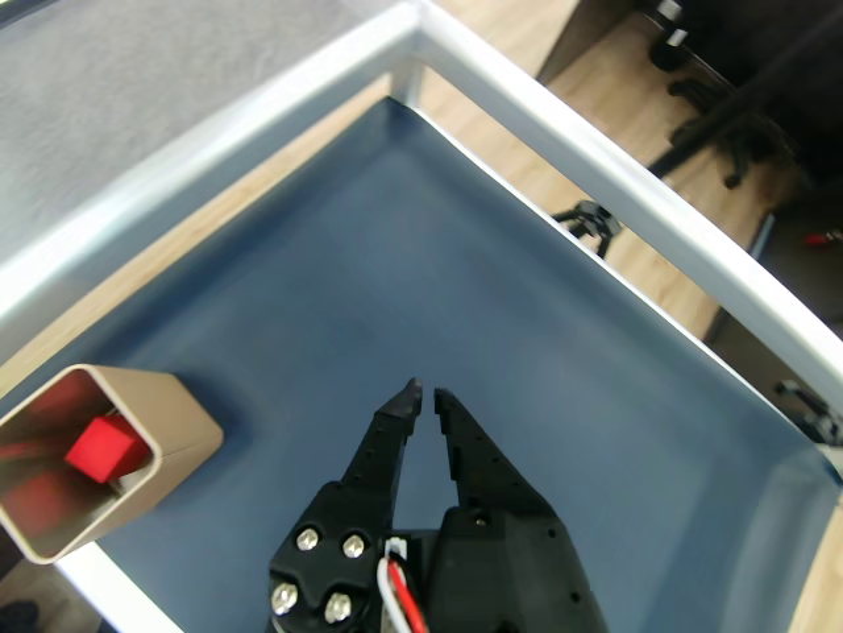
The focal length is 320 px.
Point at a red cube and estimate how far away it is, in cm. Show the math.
Location: (109, 449)
Edges: (85, 431), (133, 470)
Size in pixels = √((133 - 85)² + (470 - 431)²) = 62 px
True size ≈ 3.9 cm
Depth = focal length × true size / size in pixels = 320 × 3.9 / 62 = 20.1 cm
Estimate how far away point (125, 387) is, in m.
0.18
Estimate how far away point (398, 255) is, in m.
0.32
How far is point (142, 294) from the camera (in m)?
0.27
